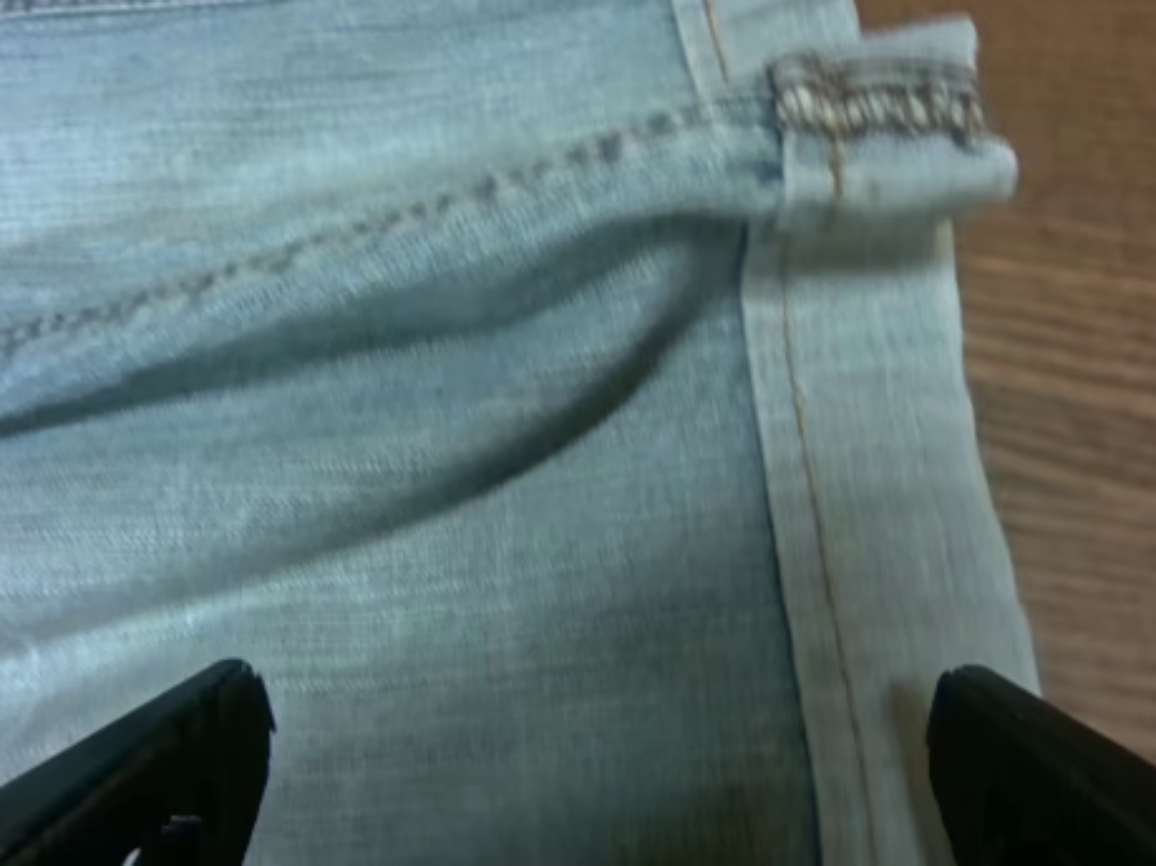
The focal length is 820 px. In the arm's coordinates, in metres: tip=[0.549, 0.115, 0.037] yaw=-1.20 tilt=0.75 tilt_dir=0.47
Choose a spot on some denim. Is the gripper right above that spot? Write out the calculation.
Denim: pixel (384, 328)
Spot straight below the gripper: (619, 699)
Error right in the picture ≈ -0.047 m
Error up in the picture ≈ 0.068 m
Picture right, in the arm's axes = (cos(yaw), sin(yaw)) = (cos(-1.20), sin(-1.20)) = (0.362, -0.932)
Picture up, in the arm's axes = (-sin(yaw), cos(yaw)) = (0.932, 0.362)
Move = error right * picture right + error up * picture up = -0.047 * (0.362, -0.932) + 0.068 * (0.932, 0.362) = (0.046, 0.068) m
New position = tip + move = (0.549, 0.115) + (0.046, 0.068) = (0.595, 0.183) m
Length of the move = sqrt(0.046^2 + 0.068^2) = 0.082 m
Lined up (within 0.02 m)? 0.082 >= 0.02, so no
